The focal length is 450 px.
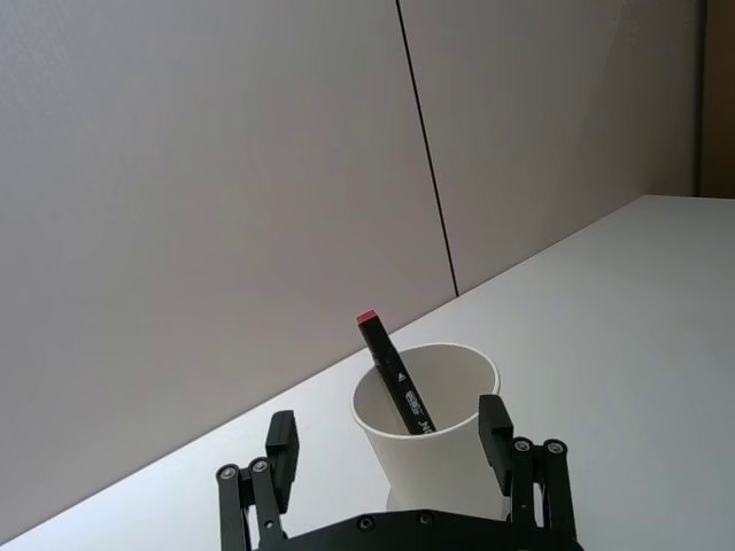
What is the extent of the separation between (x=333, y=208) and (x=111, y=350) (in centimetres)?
25.3

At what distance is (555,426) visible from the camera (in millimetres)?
352

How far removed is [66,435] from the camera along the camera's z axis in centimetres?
40.0

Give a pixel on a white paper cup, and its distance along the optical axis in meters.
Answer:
[442, 442], 0.227 meters

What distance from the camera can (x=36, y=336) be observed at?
0.373m

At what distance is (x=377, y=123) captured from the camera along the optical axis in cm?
49.4

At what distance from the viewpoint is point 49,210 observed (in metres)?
0.360

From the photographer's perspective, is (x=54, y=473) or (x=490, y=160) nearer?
(x=54, y=473)

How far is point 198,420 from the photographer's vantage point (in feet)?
1.504

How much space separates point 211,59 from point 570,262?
487mm

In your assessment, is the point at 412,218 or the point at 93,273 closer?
the point at 93,273

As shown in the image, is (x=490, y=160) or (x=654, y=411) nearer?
(x=654, y=411)

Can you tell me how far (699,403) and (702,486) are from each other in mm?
82

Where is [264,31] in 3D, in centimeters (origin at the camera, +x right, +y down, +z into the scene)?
(-9.7, -22.0, 41.6)

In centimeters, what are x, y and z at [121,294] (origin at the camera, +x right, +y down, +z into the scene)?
(-22.1, 2.3, 40.0)

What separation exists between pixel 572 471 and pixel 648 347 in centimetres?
17.2

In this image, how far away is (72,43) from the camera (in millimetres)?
345

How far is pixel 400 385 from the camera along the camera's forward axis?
0.280m
